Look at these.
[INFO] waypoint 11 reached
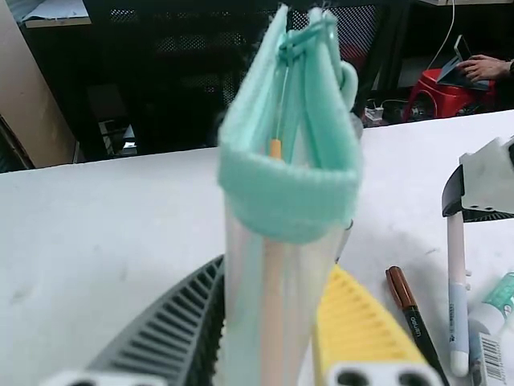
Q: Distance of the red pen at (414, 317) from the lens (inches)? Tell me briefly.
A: Close to 10.8 inches.
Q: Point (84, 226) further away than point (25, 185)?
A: no
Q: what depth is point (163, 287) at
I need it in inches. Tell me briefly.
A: Maybe 12.3 inches.
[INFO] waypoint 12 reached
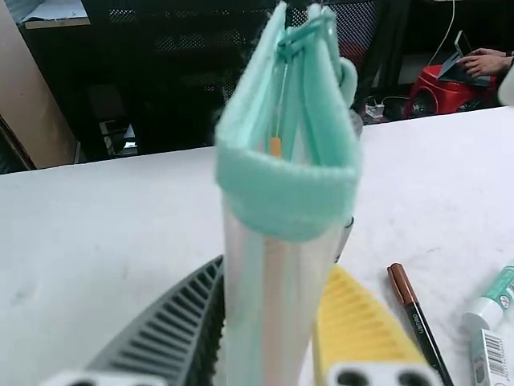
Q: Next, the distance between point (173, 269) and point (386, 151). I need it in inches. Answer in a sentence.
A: I'd say 12.5 inches.
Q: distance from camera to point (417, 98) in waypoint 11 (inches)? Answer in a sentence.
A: That's 64.0 inches.
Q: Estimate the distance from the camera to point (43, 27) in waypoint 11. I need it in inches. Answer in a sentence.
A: The camera is 51.6 inches from point (43, 27) in waypoint 11.
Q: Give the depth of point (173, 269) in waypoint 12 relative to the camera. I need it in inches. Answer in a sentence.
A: The camera is 12.9 inches from point (173, 269) in waypoint 12.
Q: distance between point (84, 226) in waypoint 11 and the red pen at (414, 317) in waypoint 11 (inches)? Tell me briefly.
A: Roughly 12.7 inches in a straight line.
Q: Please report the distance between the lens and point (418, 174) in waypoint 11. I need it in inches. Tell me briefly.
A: Somewhere near 17.4 inches.
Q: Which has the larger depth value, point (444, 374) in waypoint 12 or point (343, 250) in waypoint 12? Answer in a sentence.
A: The farther one is point (343, 250) in waypoint 12.
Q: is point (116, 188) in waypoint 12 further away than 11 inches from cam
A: yes
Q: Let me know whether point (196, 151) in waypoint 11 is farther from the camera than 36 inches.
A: no
